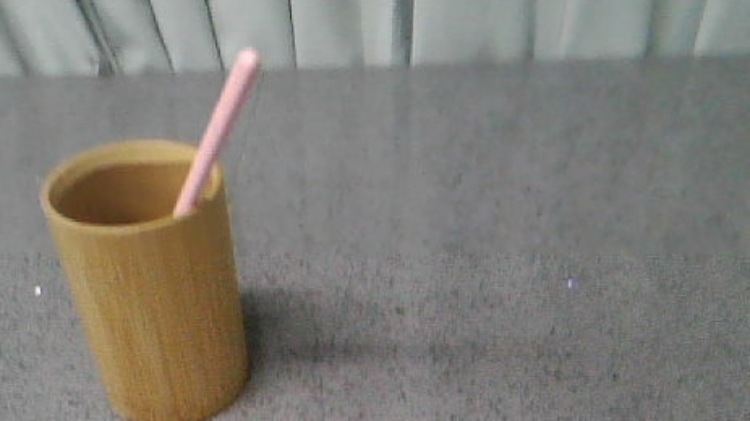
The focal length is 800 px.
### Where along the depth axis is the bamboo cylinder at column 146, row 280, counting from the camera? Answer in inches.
13.9 inches

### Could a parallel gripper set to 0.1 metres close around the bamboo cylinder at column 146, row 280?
Yes

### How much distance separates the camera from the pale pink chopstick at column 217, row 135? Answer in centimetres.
30.9 centimetres

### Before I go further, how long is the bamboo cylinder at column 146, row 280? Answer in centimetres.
14.5 centimetres

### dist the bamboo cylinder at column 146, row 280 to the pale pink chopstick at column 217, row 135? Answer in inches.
3.1 inches

